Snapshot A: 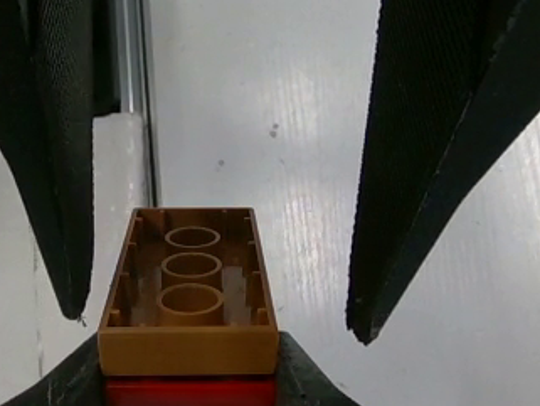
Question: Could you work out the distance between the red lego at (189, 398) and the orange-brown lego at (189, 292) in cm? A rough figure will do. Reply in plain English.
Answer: Looks like 2 cm.

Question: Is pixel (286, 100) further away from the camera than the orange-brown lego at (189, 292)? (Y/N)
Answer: Y

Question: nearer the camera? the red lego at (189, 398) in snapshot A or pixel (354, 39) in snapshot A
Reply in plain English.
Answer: The red lego at (189, 398) in snapshot A is nearer.

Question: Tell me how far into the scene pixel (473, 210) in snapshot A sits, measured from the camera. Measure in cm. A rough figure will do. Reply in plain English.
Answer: Somewhere near 38 cm.

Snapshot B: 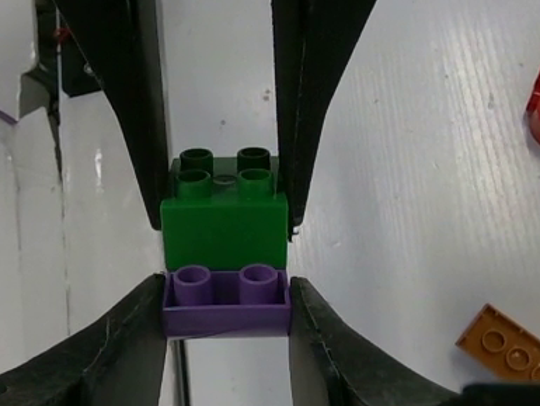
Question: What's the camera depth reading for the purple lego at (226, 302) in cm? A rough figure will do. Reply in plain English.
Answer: It's 14 cm away.

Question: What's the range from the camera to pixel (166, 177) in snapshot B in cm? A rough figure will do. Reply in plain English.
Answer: Estimated at 14 cm.

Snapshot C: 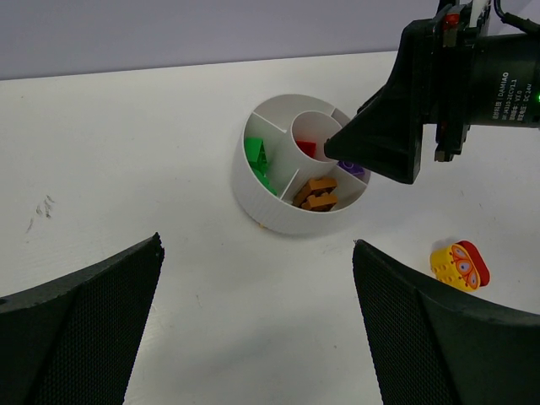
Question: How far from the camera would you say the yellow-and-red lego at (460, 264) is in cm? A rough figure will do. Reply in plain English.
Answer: Close to 43 cm.

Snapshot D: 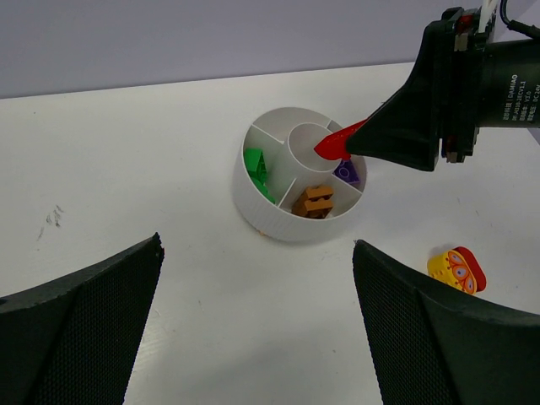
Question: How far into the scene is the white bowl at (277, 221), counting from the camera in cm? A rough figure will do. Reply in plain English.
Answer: Close to 35 cm.

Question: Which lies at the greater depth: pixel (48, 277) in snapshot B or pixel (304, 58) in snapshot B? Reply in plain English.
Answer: Pixel (48, 277) in snapshot B lies farther out.

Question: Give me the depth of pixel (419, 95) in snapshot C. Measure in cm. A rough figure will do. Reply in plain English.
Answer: 19 cm from the camera.

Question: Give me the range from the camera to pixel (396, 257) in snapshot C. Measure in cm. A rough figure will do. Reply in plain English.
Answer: Estimated at 44 cm.

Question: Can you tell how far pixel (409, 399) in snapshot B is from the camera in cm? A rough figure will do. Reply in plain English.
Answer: It's 7 cm away.

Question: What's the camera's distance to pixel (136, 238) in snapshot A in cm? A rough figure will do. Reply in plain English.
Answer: 16 cm from the camera.

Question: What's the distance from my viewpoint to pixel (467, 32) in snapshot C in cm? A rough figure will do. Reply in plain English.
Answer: Depth: 18 cm.

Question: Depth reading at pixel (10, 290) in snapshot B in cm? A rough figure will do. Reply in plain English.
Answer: It's about 47 cm away.

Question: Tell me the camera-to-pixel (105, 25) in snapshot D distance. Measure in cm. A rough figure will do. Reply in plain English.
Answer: I'd say 37 cm.

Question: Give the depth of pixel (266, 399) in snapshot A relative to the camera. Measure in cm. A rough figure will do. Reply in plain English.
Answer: Roughly 12 cm from the viewpoint.

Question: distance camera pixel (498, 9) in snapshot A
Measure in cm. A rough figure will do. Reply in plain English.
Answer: Looks like 9 cm.

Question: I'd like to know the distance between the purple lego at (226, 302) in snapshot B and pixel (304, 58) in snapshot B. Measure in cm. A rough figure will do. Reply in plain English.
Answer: The distance is about 6 cm.

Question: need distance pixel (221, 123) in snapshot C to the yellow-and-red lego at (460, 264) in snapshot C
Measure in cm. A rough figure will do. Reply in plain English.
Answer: The distance is about 37 cm.

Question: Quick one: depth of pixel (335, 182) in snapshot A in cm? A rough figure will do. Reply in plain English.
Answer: About 41 cm from the camera.

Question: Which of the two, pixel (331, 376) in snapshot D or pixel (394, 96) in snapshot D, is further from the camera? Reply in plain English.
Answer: Pixel (331, 376) in snapshot D is more distant.

